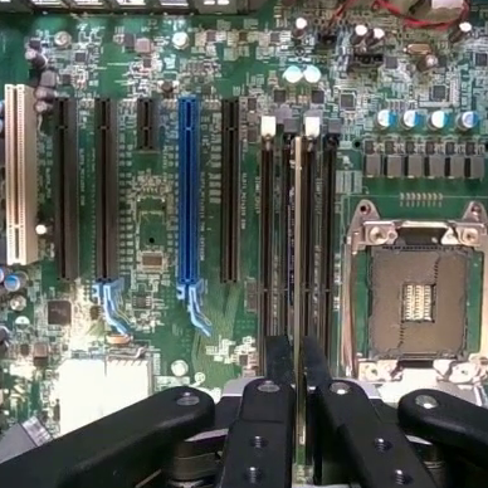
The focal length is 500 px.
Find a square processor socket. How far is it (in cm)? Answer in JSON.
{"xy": [420, 286], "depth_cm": 24.9}
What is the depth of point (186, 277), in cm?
24.0
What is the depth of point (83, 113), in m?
0.244
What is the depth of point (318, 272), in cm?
24.6
